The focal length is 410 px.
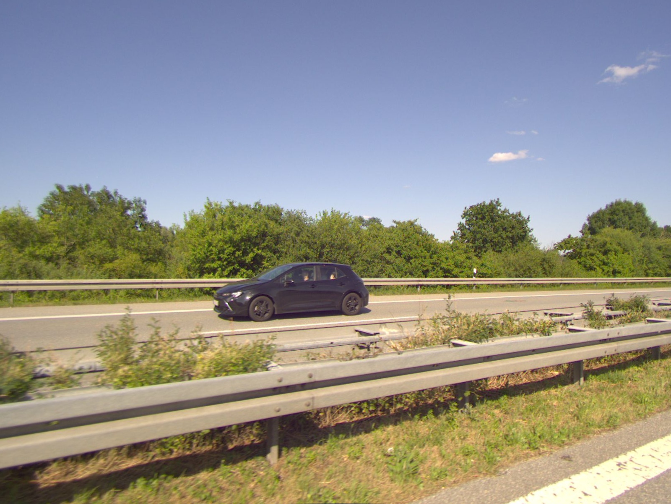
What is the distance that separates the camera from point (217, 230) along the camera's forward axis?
19.3m

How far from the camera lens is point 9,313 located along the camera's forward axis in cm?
1032

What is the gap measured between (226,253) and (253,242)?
1.96 m

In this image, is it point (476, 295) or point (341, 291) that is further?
point (476, 295)

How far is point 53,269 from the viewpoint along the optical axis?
16887 millimetres

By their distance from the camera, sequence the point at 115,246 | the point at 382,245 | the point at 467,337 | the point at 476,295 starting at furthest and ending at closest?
the point at 382,245 > the point at 115,246 > the point at 476,295 > the point at 467,337

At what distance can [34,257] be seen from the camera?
58.2ft

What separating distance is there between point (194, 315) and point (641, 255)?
4103cm

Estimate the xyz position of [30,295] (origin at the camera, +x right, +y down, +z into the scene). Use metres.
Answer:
(-11.23, 1.55, 15.38)

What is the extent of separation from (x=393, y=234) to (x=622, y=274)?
60.7ft

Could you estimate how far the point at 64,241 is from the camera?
1888 centimetres

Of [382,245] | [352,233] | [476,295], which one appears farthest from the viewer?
[382,245]

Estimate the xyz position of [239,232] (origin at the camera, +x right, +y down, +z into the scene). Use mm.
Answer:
(-4345, -846, 18761)

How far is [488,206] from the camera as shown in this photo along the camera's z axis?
45.6 meters

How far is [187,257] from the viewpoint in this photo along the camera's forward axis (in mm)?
18083

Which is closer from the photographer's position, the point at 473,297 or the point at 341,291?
the point at 341,291

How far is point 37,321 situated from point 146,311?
247 centimetres

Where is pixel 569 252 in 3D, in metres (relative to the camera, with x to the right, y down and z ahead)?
(22.27, 0.01, 39.00)

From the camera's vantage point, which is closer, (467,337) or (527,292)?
(467,337)

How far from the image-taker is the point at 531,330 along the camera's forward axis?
491 centimetres

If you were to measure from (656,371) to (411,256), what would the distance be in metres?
19.3

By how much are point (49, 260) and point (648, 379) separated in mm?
19593

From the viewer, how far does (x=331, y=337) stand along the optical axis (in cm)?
505
